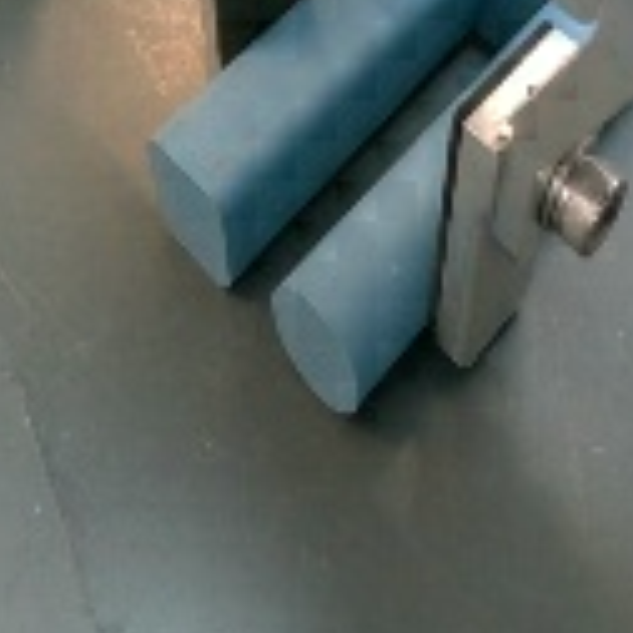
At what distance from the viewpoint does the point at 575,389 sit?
136 mm

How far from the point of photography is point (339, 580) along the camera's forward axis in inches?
4.82

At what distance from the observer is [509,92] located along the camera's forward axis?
4.22 inches

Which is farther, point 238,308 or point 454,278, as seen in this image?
point 238,308

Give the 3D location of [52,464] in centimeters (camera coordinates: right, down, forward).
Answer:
(-4.4, 1.9, 13.1)

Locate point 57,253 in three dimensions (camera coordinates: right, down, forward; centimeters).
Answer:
(-4.9, -0.9, 15.0)

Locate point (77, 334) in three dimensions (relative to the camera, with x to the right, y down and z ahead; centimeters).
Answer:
(-4.3, 0.2, 14.2)

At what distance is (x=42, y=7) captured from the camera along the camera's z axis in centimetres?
18.0

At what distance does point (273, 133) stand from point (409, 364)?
0.128 feet

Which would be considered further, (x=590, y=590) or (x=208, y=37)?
(x=208, y=37)

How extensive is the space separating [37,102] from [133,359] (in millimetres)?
55

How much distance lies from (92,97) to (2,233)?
0.100ft

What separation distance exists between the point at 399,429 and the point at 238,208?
0.130ft

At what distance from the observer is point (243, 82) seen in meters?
0.144

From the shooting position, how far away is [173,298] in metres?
0.145

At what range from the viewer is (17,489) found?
0.129 m

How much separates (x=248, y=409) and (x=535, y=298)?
5.5 cm

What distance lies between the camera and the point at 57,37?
0.175m

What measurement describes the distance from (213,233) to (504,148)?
0.054m

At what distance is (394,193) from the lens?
0.129m
